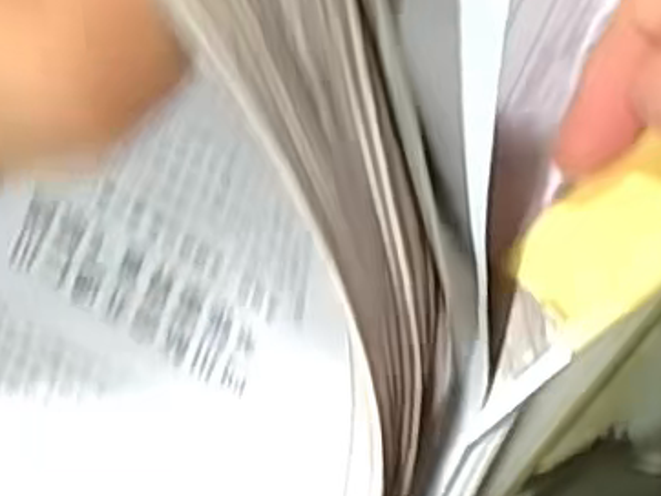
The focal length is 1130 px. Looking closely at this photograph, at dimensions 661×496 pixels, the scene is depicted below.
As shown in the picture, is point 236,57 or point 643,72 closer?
point 236,57

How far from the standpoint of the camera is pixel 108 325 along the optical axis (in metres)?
0.19

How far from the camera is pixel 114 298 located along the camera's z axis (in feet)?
0.63

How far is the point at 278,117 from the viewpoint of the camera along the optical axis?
118 mm

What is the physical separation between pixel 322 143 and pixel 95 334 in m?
0.08

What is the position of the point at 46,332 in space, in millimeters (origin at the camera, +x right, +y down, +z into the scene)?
(-48, 15, 197)

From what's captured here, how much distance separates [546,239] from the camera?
0.554 ft

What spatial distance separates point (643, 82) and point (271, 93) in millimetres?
59

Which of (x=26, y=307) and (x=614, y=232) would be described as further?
(x=26, y=307)

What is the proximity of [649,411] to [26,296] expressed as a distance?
0.22m

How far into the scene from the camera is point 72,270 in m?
0.19

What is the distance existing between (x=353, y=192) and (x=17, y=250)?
0.288 feet

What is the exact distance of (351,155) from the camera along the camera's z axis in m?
0.13

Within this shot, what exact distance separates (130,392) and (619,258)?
0.277 feet

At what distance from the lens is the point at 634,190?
0.16m

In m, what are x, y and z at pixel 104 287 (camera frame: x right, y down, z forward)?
(-0.037, 0.007, 0.191)

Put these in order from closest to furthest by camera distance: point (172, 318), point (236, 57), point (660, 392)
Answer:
point (236, 57), point (172, 318), point (660, 392)

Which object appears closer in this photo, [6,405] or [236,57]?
[236,57]

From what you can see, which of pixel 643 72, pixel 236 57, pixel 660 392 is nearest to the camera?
pixel 236 57

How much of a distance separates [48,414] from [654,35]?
4.70 inches

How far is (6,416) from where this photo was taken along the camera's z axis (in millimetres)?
201

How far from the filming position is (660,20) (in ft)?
0.48

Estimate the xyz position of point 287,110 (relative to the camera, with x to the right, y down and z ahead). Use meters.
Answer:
(-0.004, -0.014, 0.118)
